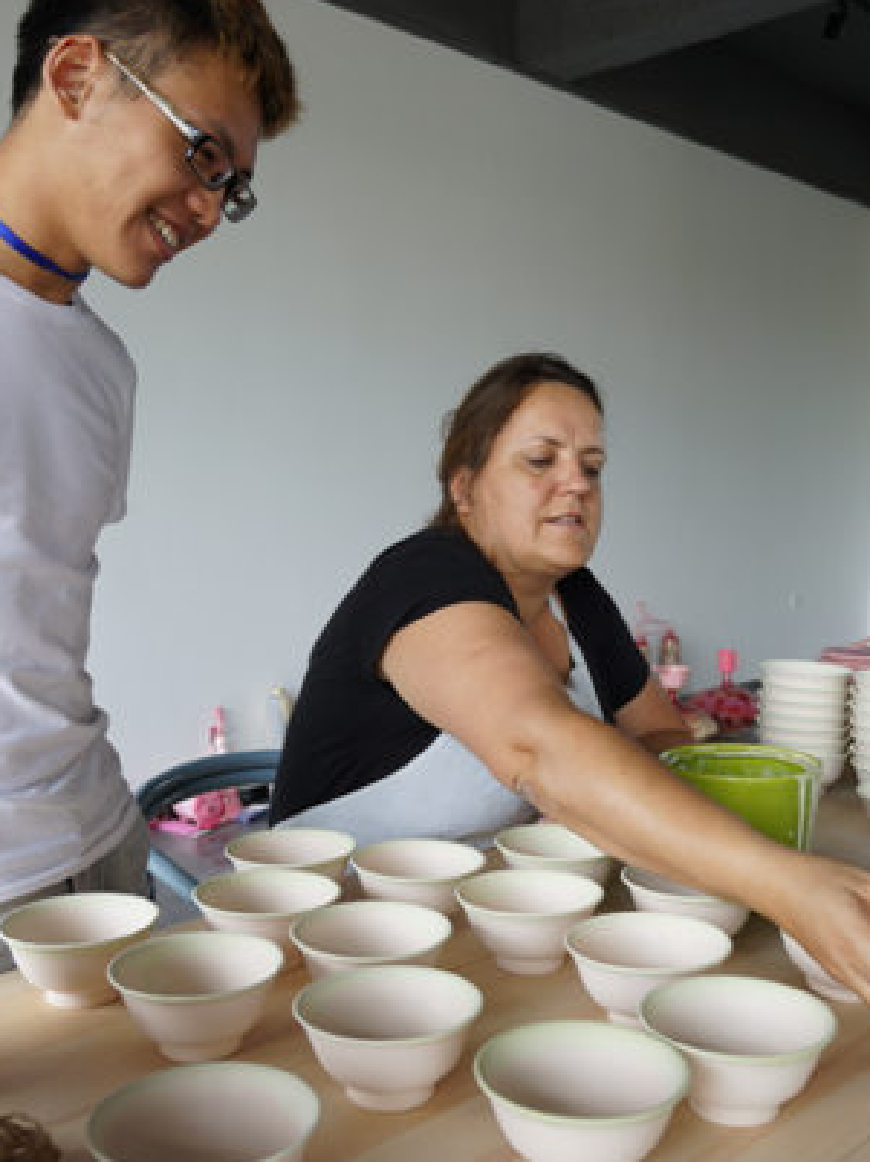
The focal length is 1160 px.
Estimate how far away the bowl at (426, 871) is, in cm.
109.6
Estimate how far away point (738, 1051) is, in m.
0.724
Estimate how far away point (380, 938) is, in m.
0.887
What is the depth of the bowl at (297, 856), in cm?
116.4
